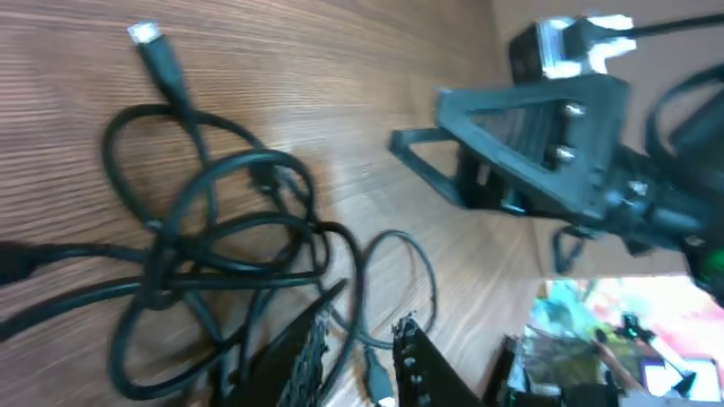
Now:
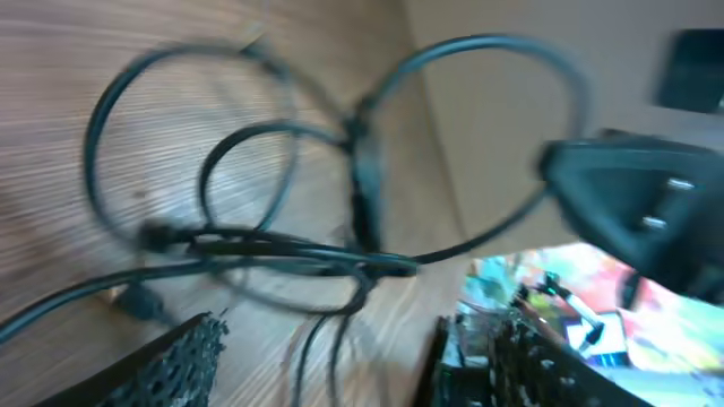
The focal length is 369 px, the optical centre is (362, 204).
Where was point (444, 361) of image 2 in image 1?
[509, 382]
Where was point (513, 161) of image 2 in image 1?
hidden
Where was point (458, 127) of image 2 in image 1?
hidden
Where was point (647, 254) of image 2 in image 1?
moved
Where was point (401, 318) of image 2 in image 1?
[469, 330]
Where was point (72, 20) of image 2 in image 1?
[215, 24]
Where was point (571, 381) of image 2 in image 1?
on the gripper
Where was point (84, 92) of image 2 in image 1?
[218, 87]
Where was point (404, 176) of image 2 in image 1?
hidden
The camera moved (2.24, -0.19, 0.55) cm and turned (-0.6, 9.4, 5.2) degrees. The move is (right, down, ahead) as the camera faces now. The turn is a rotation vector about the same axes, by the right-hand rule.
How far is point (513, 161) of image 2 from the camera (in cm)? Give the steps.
Match in image 1: hidden, so can't triangulate
Depth ≈ 85.7 cm
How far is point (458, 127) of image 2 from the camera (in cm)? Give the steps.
Match in image 1: hidden, so can't triangulate
Depth ≈ 88.0 cm
